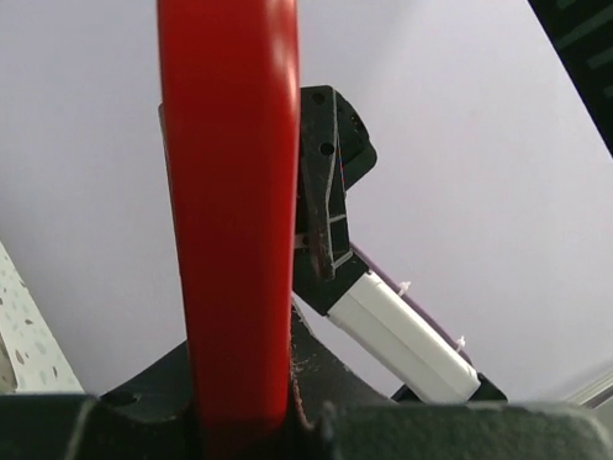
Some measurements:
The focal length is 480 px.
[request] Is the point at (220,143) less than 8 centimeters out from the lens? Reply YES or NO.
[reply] YES
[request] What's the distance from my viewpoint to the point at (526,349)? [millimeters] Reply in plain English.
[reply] The camera sees the point at (526,349) at a depth of 809 millimeters.
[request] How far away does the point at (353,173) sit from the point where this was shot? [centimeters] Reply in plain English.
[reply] Relative to the camera, the point at (353,173) sits at a depth of 38.0 centimeters.
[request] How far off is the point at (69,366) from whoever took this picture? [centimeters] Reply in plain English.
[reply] From where the picture was taken, the point at (69,366) is about 68.6 centimeters away.
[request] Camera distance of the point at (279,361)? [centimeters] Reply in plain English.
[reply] Seen from the camera, the point at (279,361) lies at a depth of 6.0 centimeters.
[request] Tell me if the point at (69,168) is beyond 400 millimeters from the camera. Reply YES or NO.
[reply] YES
